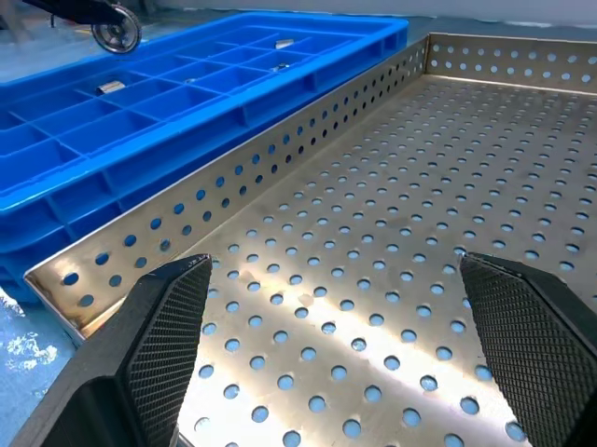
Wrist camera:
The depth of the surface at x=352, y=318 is 17.7 cm.
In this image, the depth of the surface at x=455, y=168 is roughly 26.9 cm.
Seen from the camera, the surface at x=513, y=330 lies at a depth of 7.9 cm.
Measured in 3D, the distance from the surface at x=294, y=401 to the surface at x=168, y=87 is 32.4 cm.
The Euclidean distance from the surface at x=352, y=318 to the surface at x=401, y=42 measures 33.6 cm.
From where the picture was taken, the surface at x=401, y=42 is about 39.7 cm away.
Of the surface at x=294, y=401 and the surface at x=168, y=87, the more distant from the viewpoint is the surface at x=168, y=87.
